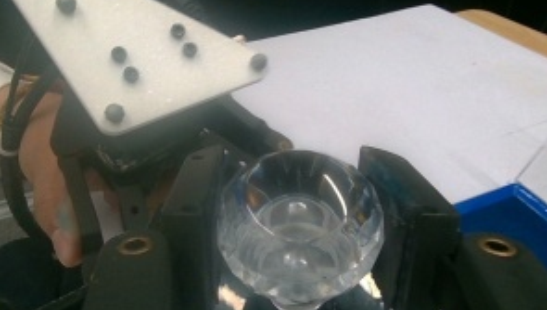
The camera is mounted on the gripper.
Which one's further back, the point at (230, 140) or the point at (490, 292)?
The point at (230, 140).
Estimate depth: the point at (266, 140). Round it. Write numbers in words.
Nineteen centimetres.
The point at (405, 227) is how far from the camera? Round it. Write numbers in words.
Eight centimetres.
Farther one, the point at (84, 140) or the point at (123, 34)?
The point at (84, 140).
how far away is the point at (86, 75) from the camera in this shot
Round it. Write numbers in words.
Twelve centimetres.
